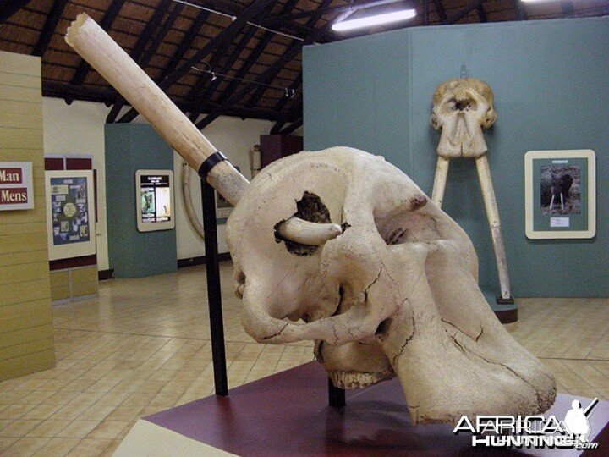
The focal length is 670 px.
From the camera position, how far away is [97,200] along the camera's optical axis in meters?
11.3

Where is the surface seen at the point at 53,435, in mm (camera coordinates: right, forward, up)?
(-1542, 4102, -1272)

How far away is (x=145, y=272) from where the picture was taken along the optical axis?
1171cm

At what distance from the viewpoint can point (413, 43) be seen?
25.7 ft

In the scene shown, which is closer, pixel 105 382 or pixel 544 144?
pixel 105 382

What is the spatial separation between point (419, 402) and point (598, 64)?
732 centimetres

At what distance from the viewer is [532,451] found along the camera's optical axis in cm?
179

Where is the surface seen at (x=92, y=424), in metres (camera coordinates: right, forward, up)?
(-1.36, 4.27, -1.25)

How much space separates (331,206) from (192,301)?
7.39m

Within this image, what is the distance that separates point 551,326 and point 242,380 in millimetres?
3304

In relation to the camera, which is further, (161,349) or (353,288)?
(161,349)

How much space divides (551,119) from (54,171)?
639 cm

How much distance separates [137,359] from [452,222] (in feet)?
14.9

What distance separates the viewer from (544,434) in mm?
1805

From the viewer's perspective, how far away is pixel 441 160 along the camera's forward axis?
24.0 feet

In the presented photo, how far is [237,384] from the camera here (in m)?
4.95

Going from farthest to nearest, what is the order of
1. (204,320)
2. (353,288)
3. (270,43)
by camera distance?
(270,43), (204,320), (353,288)

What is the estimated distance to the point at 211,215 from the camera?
93.7 inches

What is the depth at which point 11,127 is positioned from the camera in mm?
5211

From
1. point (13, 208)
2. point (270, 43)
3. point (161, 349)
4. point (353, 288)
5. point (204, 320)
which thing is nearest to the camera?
point (353, 288)

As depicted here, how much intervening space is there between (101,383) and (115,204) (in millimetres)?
6659

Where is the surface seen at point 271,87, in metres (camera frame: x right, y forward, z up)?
(-0.72, 14.83, 3.13)

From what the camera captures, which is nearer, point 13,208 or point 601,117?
point 13,208
